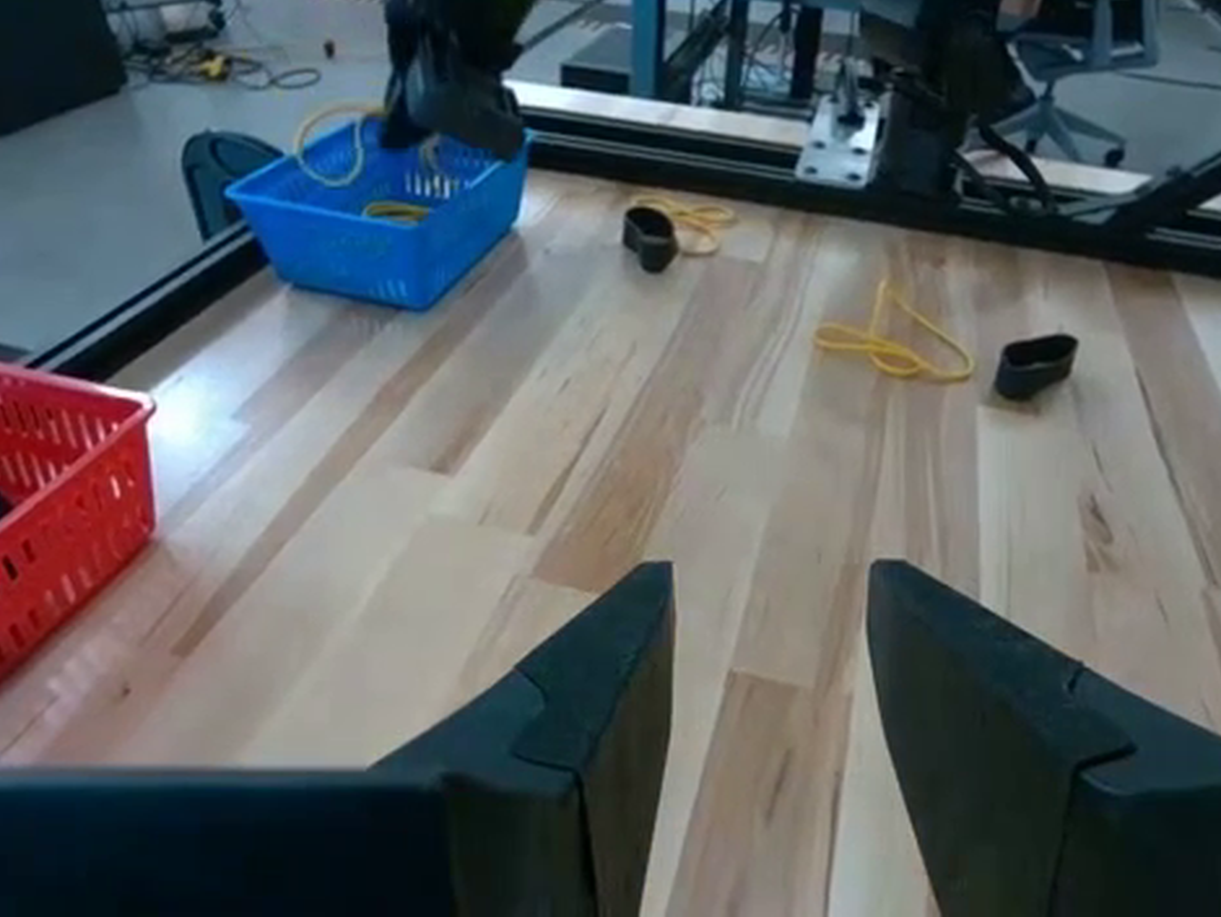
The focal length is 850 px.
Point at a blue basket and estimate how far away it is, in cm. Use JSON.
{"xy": [390, 263], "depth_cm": 43.3}
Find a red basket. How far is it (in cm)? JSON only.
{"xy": [9, 427], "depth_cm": 31.4}
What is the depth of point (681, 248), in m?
0.537
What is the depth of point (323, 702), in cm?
27.4
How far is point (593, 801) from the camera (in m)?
0.060
